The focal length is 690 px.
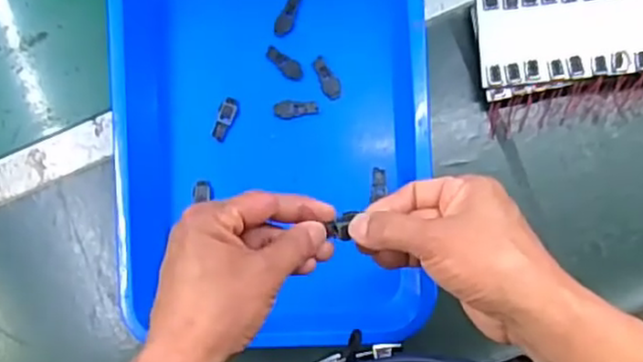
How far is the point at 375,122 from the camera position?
24.43 inches

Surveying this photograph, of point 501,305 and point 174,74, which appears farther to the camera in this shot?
point 174,74

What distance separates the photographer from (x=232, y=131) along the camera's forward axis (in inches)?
24.60

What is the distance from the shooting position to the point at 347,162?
0.620m

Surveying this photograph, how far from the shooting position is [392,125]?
62.0 cm

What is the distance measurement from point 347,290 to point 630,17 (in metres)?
0.321

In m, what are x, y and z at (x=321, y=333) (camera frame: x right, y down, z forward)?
(-0.001, 0.137, 0.608)

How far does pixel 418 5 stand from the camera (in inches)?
23.16

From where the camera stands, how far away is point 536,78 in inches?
23.17

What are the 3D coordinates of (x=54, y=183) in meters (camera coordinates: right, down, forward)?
(-0.251, 0.003, 0.639)

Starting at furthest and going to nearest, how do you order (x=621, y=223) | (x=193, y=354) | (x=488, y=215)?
1. (x=621, y=223)
2. (x=488, y=215)
3. (x=193, y=354)

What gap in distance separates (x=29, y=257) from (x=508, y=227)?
1.471 ft

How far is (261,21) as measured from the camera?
630mm

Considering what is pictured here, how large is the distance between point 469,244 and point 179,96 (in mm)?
336

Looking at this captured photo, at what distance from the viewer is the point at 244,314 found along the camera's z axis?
382 mm

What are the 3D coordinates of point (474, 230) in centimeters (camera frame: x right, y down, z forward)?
(8.7, 2.9, 39.8)

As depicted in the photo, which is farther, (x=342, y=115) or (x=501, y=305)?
(x=342, y=115)

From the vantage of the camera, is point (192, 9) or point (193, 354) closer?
point (193, 354)

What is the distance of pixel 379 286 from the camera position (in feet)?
2.005

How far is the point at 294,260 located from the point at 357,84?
244 millimetres

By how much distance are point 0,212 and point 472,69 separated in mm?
454

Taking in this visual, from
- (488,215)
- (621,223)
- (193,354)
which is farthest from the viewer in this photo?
(621,223)

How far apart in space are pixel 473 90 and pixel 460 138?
4.4cm
